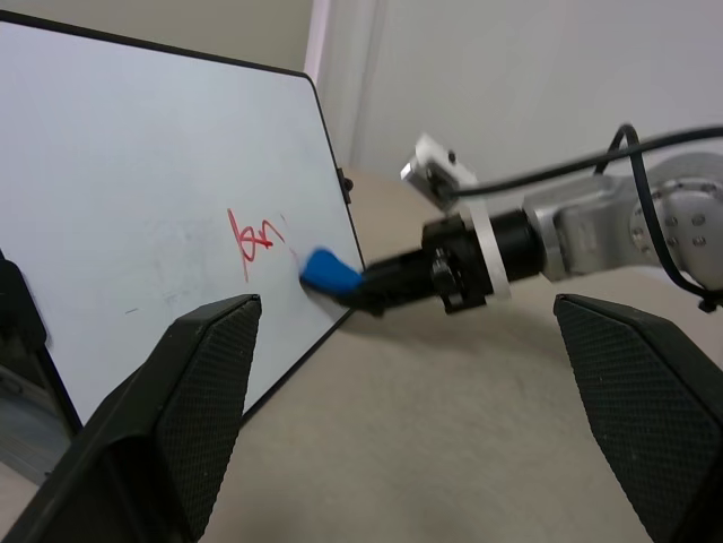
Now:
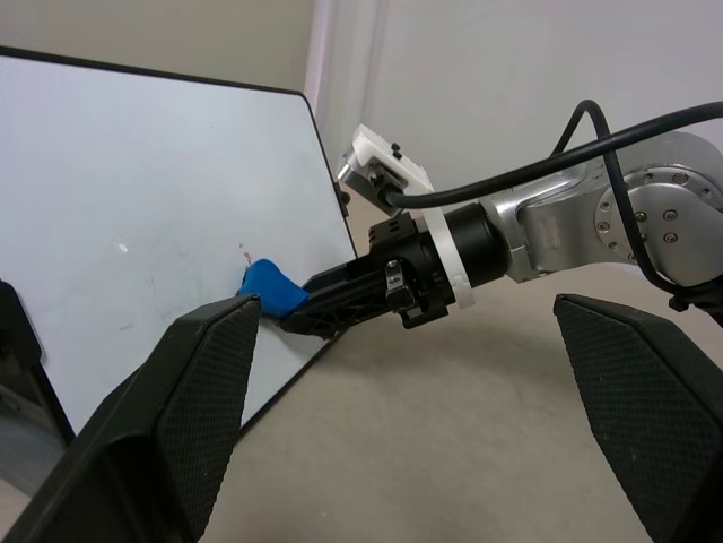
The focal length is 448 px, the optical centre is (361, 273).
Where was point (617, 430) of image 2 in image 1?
on the gripper
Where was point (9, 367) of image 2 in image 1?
[13, 349]
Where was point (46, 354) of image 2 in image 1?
[52, 337]
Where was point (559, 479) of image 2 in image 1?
[560, 469]
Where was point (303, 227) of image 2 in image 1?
[307, 212]
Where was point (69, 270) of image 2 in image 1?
[74, 251]
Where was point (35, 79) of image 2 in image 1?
[38, 49]
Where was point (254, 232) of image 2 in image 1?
[259, 216]
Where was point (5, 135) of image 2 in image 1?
[7, 107]
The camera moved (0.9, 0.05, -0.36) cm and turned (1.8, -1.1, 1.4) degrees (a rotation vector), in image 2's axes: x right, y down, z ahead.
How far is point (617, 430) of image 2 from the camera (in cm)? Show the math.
Match in image 1: it moves with the camera, so can't triangulate
Depth by eye: about 8.0 cm
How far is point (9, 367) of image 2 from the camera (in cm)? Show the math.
Match in image 1: (13, 349)
Lens distortion: small
With the camera's turn undone = (13, 349) rotated by (-1.8, 1.1, -1.4) degrees = (27, 371)
Shift in x = 27 - 9 = 18 px
Pixels from centre = 27 - 361 = -334 px
Depth = (focal length * move right - pixels from centre * move ahead) / shift = (448 * 0.9 - (-334) * (-0.36)) / 18 = (403.2 - 120.24) / 18 = 282.96 / 18 = 15.7 cm
